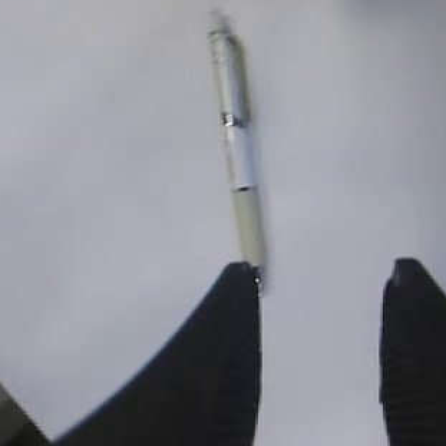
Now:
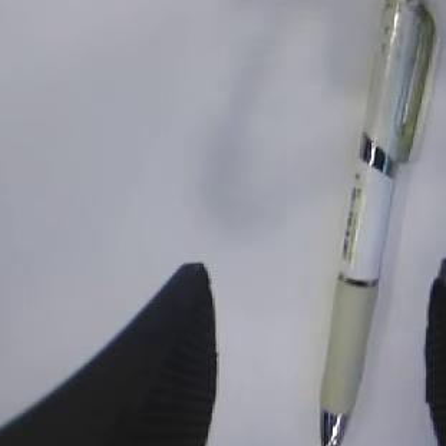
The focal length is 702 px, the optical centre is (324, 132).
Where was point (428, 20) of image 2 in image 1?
[236, 44]
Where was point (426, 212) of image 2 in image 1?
[271, 144]
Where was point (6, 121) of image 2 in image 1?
[30, 179]
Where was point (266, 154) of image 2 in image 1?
[177, 144]
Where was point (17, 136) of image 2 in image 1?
[38, 186]
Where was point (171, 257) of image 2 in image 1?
[142, 221]
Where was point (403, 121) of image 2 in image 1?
[240, 97]
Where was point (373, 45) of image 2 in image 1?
[215, 67]
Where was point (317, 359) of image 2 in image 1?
[240, 248]
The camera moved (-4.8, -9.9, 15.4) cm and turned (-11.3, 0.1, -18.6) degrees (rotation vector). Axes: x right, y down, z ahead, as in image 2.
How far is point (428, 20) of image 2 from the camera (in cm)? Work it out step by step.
Same point in image 1: (236, 44)
Lens distortion: small
Corrected for the turn = (236, 44) rotated by (11.3, -0.1, 18.6) degrees = (288, -125)
Disparity in y = -125 - 20 = -145 px
Pixels from centre = -125 - 132 = -257 px
Depth = (focal length * move down - pixels from centre * move ahead) / disparity = (702 * (-9.9) - (-257) * 15.4) / (-145) = (-6949.8 - (-3957.8)) / (-145) = -2992 / (-145) = 20.6 cm
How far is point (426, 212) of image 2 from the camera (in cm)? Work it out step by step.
Same point in image 1: (271, 144)
Lens distortion: small
Corrected for the turn = (271, 144) rotated by (11.3, -0.1, 18.6) degrees = (290, -12)
Disparity in y = -12 - 212 = -224 px
Pixels from centre = -12 - 132 = -144 px
Depth = (focal length * move down - pixels from centre * move ahead) / disparity = (702 * (-9.9) - (-144) * 15.4) / (-224) = (-6949.8 - (-2217.6)) / (-224) = -4732.2 / (-224) = 21.1 cm
